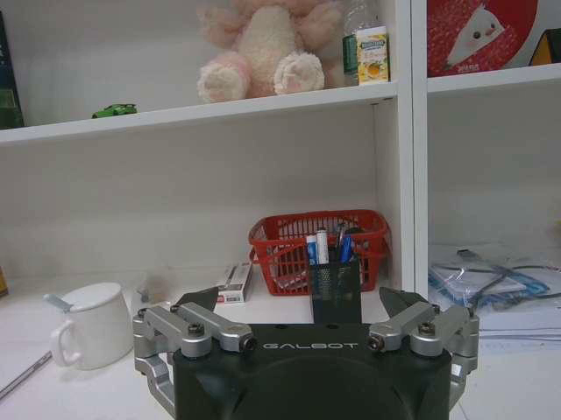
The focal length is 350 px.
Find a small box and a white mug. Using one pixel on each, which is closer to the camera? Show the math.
Small box: at (232, 284), depth ≈ 65.9 cm
White mug: at (92, 339), depth ≈ 47.3 cm
Compare the depths: 47.3 < 65.9
Closer to the camera: white mug
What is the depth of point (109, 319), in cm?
48.5
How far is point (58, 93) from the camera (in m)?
0.755
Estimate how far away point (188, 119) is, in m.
0.505
